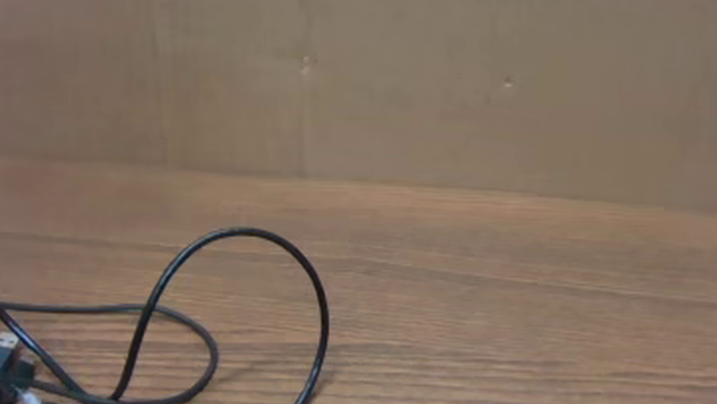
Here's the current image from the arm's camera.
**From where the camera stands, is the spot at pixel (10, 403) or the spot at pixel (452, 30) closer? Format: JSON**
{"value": "spot at pixel (10, 403)"}

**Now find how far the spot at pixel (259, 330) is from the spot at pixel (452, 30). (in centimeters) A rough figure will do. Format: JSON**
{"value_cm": 32}

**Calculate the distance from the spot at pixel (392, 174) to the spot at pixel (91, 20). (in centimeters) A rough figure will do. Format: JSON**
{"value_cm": 33}

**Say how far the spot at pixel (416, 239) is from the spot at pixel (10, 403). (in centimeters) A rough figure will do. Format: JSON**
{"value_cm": 31}

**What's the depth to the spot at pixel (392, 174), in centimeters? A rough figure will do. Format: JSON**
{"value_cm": 64}

